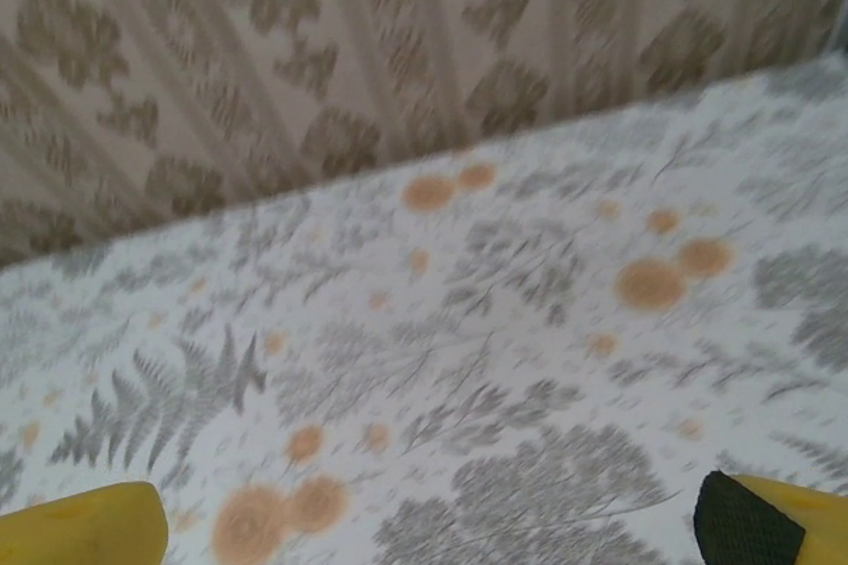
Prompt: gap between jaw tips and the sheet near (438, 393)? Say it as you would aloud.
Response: twenty-four centimetres

